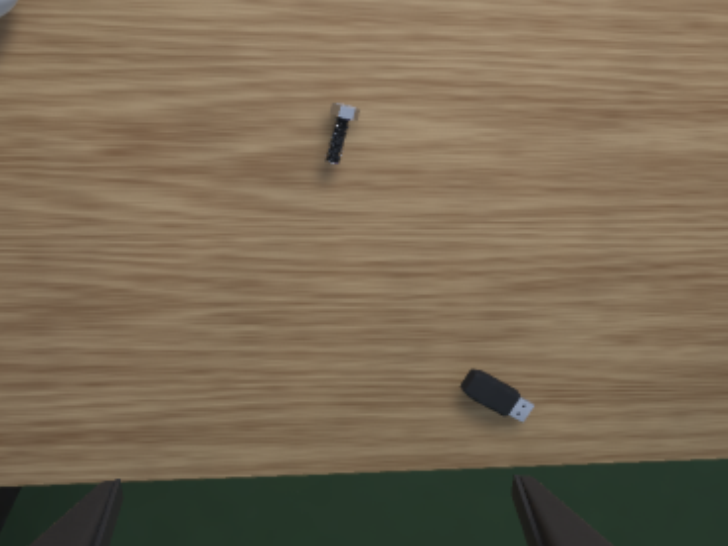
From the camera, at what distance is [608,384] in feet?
1.423

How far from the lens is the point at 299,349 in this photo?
393 millimetres

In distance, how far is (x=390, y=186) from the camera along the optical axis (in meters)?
0.376

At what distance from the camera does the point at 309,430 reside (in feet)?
1.336

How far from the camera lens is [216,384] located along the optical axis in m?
0.390

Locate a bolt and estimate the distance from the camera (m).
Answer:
(339, 129), 0.353 m

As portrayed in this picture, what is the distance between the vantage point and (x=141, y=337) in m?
0.375

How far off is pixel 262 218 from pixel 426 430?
0.505ft

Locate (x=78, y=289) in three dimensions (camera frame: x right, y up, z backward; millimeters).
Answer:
(-144, -9, -362)

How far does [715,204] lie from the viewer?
413mm

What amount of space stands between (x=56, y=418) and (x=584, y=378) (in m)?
0.292

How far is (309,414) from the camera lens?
15.93 inches

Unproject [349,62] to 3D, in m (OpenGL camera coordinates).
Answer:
(-0.007, 0.103, -0.355)

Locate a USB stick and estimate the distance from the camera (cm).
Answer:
(495, 394), 41.0 cm
